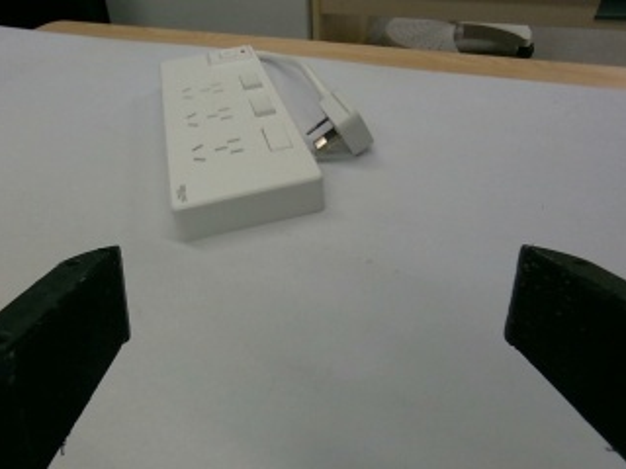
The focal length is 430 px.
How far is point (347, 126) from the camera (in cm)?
26.6
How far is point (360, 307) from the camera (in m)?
0.198
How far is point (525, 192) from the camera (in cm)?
24.6
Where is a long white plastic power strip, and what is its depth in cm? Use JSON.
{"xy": [245, 172], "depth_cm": 24.4}
